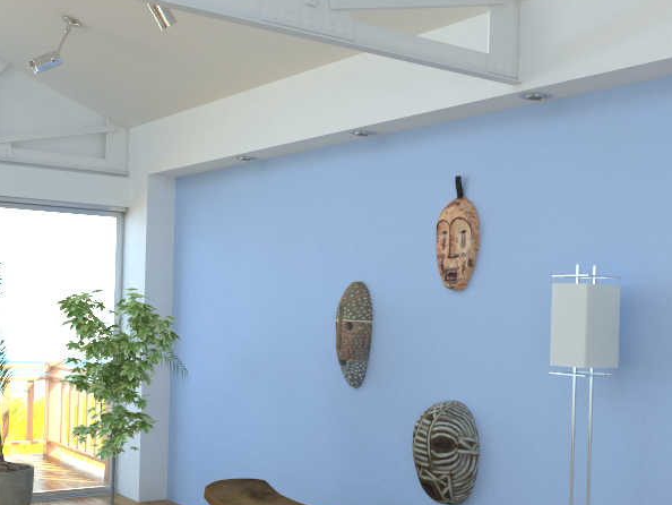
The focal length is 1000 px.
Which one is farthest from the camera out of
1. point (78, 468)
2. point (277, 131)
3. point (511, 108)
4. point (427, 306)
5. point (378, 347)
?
point (78, 468)

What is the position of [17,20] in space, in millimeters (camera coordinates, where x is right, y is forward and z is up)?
(-1816, 6062, 1320)

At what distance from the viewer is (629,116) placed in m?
3.68

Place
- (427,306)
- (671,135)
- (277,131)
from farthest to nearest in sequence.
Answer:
(277,131) → (427,306) → (671,135)

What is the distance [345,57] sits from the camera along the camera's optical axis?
195 inches

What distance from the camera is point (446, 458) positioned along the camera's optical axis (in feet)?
13.9

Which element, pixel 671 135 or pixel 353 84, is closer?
pixel 671 135

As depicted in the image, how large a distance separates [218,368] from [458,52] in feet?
10.6

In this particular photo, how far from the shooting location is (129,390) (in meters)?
5.06

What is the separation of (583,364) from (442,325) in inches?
44.6

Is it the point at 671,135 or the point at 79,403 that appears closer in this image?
the point at 671,135

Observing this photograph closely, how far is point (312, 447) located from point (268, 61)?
205cm

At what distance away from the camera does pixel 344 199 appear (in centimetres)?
527

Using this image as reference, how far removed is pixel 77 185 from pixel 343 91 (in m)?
2.70

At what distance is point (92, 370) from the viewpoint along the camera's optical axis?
4843 millimetres

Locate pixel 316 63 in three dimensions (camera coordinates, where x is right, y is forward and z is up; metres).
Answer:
(-0.09, 5.14, 0.94)

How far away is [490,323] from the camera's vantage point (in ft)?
14.0

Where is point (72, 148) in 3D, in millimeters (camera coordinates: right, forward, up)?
(-1774, 7072, 695)

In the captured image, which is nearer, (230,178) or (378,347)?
(378,347)

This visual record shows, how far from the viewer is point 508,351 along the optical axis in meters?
4.15

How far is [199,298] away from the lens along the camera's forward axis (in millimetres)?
6638

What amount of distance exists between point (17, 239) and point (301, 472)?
2.69 meters

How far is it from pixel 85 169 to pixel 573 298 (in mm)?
4383
